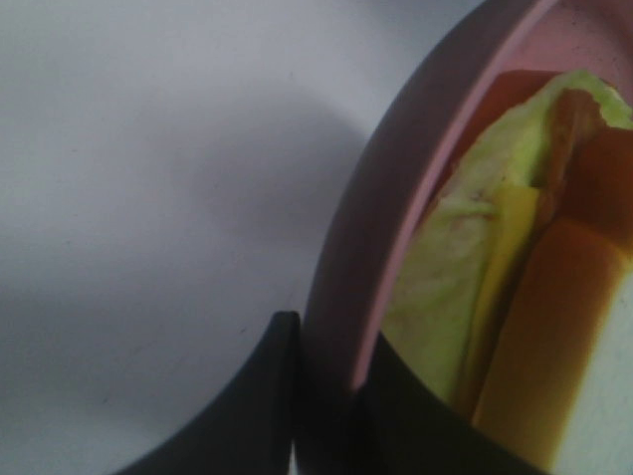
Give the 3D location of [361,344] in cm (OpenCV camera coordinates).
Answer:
(0.7, 1.7, 8.1)

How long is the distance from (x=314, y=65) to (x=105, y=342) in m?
0.189

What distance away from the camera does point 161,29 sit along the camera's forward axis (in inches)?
9.02

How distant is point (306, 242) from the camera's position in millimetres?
323

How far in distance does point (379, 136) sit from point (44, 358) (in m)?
0.219

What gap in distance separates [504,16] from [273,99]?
0.201 metres

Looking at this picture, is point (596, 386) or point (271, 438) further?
point (596, 386)

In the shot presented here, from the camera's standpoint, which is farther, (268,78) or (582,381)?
(268,78)

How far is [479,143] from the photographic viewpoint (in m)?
0.114

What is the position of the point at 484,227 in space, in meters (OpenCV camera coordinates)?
(0.037, -0.002, 0.111)

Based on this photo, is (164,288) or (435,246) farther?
(164,288)

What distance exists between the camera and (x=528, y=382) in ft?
0.342

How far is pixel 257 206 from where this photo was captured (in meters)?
0.291

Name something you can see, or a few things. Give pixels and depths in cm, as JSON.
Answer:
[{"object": "sandwich", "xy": [476, 297], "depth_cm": 11.1}]

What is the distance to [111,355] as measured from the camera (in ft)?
0.857

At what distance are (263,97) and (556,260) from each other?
0.201 metres

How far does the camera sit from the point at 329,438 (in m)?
0.084

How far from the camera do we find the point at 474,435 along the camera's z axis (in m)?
0.070
